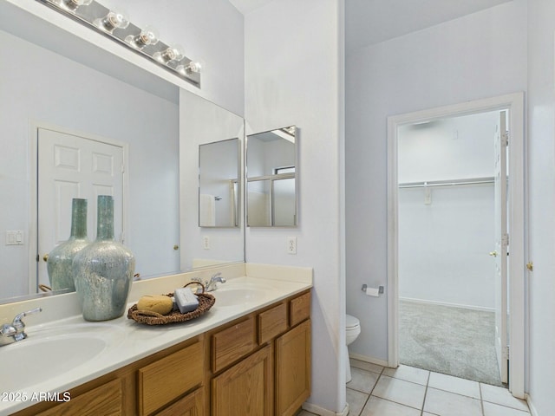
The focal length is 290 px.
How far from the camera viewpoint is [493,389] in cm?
215

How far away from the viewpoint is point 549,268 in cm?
156

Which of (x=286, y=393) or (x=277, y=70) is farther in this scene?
(x=277, y=70)

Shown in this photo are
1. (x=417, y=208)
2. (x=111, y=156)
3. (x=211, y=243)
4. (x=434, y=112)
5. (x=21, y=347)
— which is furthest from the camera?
(x=417, y=208)

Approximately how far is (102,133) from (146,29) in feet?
2.08

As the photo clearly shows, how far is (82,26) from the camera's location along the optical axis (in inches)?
52.4

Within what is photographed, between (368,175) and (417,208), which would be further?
(417,208)

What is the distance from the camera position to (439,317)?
3.73m

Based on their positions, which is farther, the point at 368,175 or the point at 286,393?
the point at 368,175

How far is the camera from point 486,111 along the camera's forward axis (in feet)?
7.32

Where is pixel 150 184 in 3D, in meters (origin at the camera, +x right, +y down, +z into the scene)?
(-0.70, -0.13, 1.63)

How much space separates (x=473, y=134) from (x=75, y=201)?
4643 mm

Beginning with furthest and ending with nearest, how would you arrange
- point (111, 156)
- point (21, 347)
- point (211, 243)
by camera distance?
point (211, 243), point (111, 156), point (21, 347)

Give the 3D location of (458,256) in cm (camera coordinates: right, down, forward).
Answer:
(253, 68, 412)

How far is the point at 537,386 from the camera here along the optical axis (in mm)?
1804

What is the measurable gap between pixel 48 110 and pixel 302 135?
4.43ft

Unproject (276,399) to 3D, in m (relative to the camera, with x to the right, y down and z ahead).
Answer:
(-0.01, 1.02, 1.57)

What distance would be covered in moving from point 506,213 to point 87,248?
8.75 feet

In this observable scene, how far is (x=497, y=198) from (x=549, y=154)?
1.00 meters

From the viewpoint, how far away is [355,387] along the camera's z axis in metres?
2.21

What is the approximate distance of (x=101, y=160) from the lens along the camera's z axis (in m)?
1.40

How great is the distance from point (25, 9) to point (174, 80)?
2.34 ft

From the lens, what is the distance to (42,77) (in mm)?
1205
